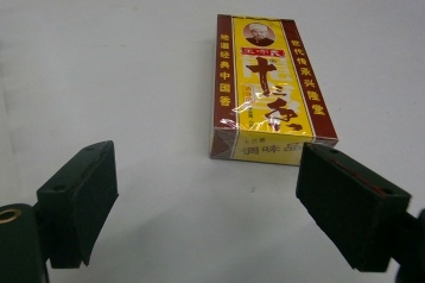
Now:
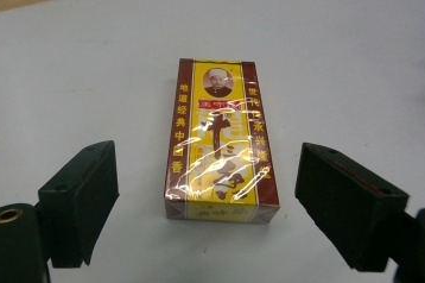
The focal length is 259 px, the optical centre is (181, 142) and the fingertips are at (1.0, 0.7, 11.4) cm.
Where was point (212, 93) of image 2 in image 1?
[254, 42]
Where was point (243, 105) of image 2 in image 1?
[288, 53]
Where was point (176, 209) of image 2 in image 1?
[224, 143]
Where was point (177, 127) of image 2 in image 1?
[221, 68]
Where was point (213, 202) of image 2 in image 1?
[266, 133]
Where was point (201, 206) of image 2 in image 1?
[252, 138]
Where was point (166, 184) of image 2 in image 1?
[215, 116]
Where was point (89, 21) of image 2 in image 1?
out of view
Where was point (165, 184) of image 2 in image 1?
[214, 115]
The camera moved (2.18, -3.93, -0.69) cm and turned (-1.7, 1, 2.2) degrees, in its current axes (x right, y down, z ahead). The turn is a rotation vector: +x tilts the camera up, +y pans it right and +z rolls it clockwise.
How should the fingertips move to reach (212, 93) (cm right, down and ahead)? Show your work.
Same point in image 1: (254, 42)
Lens distortion: small
With the camera's turn undone = (254, 42) rotated by (1.7, -1, -2.2) degrees = (246, 31)
Shift in y = 31 - 93 = -62 px
Pixels from centre = 31 - 142 = -111 px
Depth = (focal length * move down - pixels from centre * move ahead) / shift = (259 * (-3.93) - (-111) * (-0.69)) / (-62) = (-1017.87 - 76.59) / (-62) = -1094.46 / (-62) = 17.7 cm
Right of the camera = (x - centre x) * depth / focal length = (212 - 181) * 17.7 / 259 = 2.1 cm
Down from the camera = (y - centre y) * depth / focal length = (93 - 142) * 17.7 / 259 = -3.3 cm
Offset = (right, down, depth) - fingertips = (2.1, -3.3, 17.7) - (1.0, 0.7, 11.4) = (1.1, -4.0, 6.3) cm
Between the fingers? no
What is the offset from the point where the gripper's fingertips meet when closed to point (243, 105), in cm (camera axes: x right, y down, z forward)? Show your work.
Same point in image 1: (288, 53)
Lens distortion: small
With the camera's turn undone = (288, 53) rotated by (1.7, -1, -2.2) degrees = (280, 41)
Shift in y = 41 - 105 = -64 px
Pixels from centre = 41 - 142 = -101 px
Depth = (focal length * move down - pixels from centre * move ahead) / shift = (259 * (-3.93) - (-101) * (-0.69)) / (-64) = (-1017.87 - 69.69) / (-64) = -1087.56 / (-64) = 17.0 cm
Right of the camera = (x - centre x) * depth / focal length = (243 - 181) * 17.0 / 259 = 4.1 cm
Down from the camera = (y - centre y) * depth / focal length = (105 - 142) * 17.0 / 259 = -2.4 cm
Offset = (right, down, depth) - fingertips = (4.1, -2.4, 17.0) - (1.0, 0.7, 11.4) = (3.1, -3.1, 5.6) cm
Between the fingers? no
